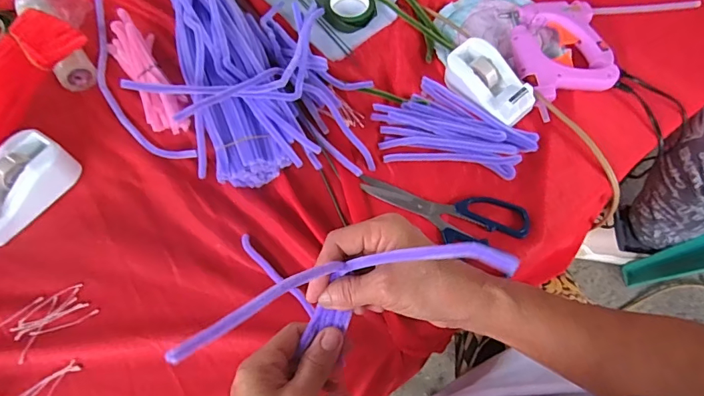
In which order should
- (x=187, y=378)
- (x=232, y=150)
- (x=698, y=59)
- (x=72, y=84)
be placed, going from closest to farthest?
(x=187, y=378) < (x=232, y=150) < (x=72, y=84) < (x=698, y=59)

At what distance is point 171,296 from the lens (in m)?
0.420

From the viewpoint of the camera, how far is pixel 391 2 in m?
0.557

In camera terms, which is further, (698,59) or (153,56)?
(698,59)

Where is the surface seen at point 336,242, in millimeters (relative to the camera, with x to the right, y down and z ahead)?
(-10, 31, 313)

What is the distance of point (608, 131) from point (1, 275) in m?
0.639

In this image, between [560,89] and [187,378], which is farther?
[560,89]

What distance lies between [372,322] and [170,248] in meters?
0.207

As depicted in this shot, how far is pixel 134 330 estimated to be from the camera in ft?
1.332

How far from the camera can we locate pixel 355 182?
1.522 ft

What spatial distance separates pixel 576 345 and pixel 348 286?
15.1 cm

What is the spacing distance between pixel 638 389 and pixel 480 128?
28.9 cm

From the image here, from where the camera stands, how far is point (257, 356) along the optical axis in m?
0.303

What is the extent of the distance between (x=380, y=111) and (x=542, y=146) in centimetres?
18.1

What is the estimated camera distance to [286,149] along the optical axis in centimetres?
44.7

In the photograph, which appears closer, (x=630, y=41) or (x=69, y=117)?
(x=69, y=117)

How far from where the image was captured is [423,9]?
1.842ft

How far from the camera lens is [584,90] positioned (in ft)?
1.730

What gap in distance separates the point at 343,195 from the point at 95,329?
25.7 centimetres

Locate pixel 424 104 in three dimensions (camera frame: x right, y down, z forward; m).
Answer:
(0.082, -0.106, 0.499)

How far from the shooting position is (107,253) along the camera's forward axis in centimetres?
43.7

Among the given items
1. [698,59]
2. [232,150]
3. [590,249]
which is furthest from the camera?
[590,249]

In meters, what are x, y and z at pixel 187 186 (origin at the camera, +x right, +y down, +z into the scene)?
(-0.167, -0.012, 0.459)
